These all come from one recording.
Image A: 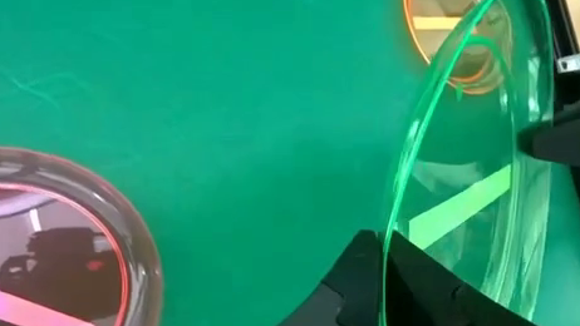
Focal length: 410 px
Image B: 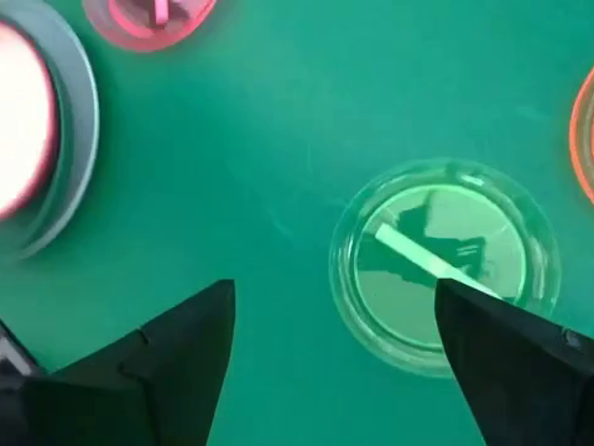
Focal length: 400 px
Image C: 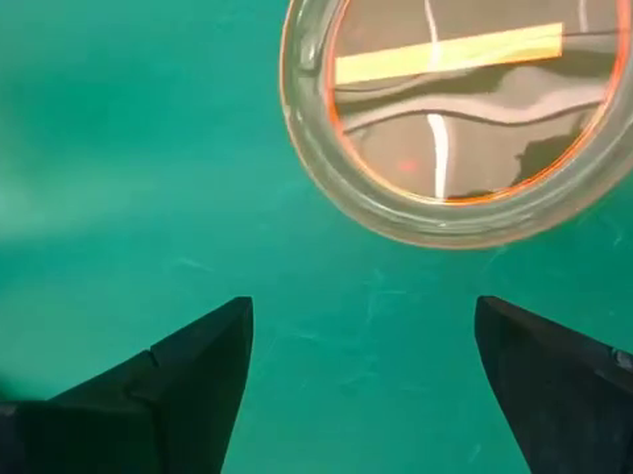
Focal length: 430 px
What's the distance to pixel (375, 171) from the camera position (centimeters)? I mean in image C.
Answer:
20.0 cm
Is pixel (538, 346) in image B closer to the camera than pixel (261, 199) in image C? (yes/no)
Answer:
yes
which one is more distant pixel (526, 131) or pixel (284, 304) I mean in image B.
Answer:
pixel (284, 304)
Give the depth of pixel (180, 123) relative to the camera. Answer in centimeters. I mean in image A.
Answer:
28.0 cm
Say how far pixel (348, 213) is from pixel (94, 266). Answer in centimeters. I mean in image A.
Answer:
18.0 cm
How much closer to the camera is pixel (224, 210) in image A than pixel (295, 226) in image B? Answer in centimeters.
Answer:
4.4 cm
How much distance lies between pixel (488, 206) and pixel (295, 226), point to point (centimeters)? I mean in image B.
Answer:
14.5 cm
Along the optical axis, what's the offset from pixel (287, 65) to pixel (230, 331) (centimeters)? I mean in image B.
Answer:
-23.0 cm
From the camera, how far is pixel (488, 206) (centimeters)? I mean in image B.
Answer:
28.8 cm
